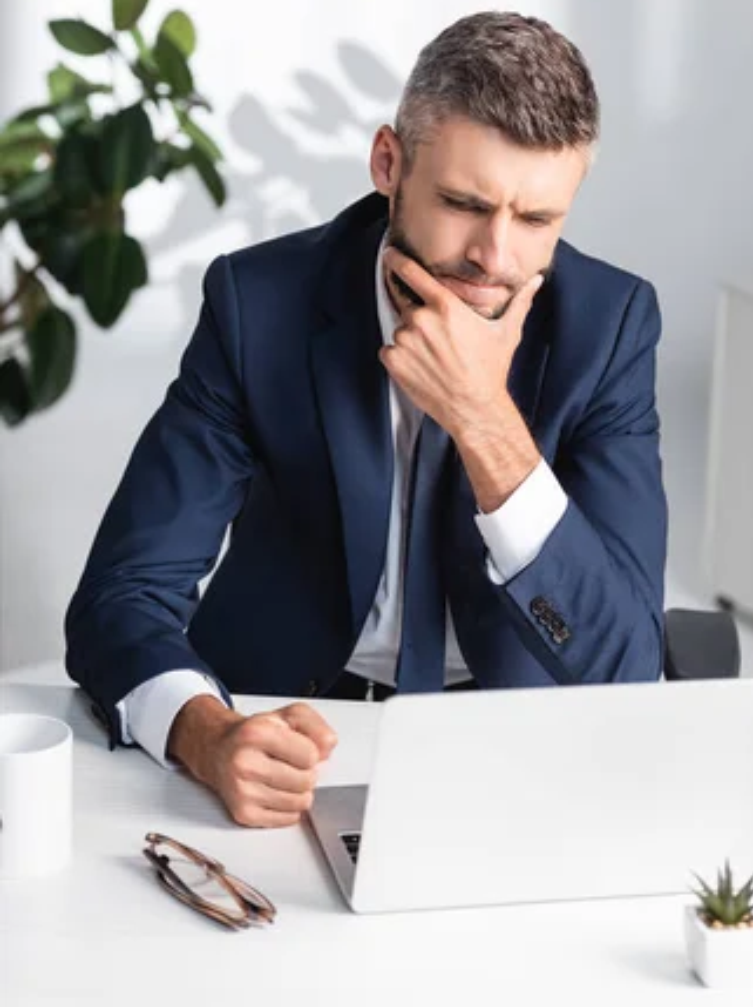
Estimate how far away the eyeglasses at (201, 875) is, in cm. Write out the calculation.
Edges: (143, 843), (273, 921)
Real span ≈ 11.6 cm
Apparent span = √((273 - 143)² + (921 - 843)²) = 152 px
Focal length ≈ 3000 px
Distance = focal length × real span / apparent span = 3000 × 11.6 / 152 = 228.9 cm
